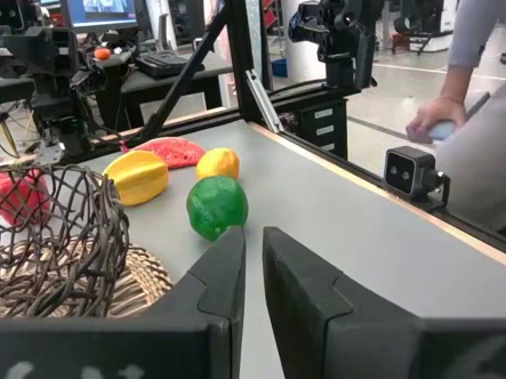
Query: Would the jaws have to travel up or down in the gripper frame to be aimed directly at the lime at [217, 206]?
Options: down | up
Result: down
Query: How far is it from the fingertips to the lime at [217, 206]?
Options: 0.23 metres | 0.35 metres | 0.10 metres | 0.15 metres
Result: 0.23 metres
